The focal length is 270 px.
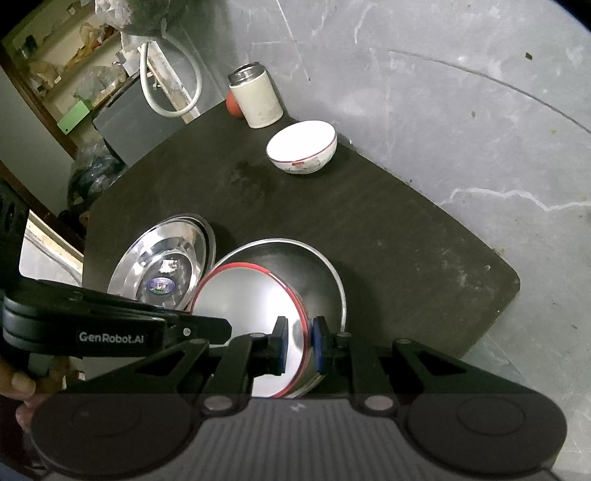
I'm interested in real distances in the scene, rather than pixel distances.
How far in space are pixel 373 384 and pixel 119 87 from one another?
7.156 ft

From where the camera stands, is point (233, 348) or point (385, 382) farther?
point (233, 348)

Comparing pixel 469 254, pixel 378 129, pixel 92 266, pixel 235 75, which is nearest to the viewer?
pixel 469 254

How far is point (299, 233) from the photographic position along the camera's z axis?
28.6cm

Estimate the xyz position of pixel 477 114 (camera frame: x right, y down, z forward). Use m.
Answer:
(0.121, -0.094, 0.144)

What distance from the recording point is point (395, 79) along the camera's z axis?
7.47 inches

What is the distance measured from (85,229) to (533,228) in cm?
222.6

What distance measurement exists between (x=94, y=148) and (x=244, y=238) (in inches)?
71.87

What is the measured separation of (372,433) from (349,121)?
322mm

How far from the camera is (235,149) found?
1.406ft

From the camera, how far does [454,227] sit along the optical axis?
0.755 ft

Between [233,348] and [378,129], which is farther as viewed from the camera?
[378,129]

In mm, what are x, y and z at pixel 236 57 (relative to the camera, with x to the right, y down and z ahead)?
(-128, -393, 448)

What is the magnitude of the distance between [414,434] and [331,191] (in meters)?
0.282

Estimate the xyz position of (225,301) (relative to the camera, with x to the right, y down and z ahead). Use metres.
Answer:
(-0.049, 0.032, 0.174)

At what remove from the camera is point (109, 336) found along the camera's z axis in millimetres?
103

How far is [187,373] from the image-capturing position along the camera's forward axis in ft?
0.220

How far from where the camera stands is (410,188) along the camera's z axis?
0.271 metres

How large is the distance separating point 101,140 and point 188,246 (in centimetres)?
180.3

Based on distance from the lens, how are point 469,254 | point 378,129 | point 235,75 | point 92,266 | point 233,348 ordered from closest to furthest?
point 233,348, point 469,254, point 378,129, point 235,75, point 92,266

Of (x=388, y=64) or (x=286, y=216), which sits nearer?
(x=388, y=64)

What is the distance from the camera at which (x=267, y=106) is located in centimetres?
41.4

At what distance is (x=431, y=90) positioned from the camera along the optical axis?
16.5cm
